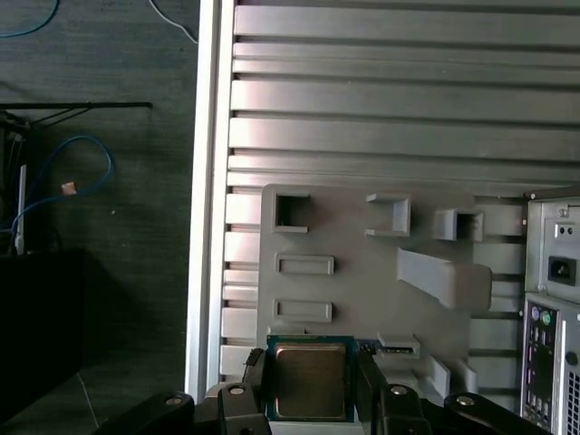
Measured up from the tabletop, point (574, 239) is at 5 centimeters.
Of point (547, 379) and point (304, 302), point (547, 379) is higher.
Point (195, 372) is 0 centimeters above the tabletop.
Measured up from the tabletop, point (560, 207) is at 3 centimeters.
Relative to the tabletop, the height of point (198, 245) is 0 centimeters.
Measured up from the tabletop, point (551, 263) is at 3 centimeters.
